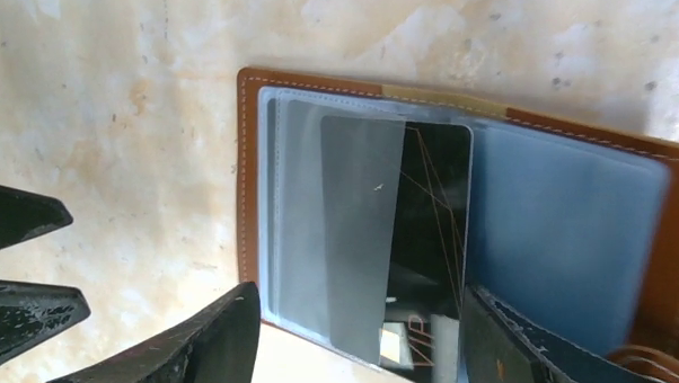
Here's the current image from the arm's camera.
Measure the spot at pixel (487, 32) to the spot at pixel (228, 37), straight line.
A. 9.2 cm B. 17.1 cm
A.
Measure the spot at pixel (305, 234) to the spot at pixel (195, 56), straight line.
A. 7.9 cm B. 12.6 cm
A.
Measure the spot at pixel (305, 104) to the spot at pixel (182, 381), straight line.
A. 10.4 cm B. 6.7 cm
A.
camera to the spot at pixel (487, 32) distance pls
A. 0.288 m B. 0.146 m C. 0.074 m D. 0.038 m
B.
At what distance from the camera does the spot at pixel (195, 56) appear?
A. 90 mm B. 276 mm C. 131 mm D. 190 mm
D.
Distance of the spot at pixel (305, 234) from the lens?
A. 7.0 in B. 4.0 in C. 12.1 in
A.
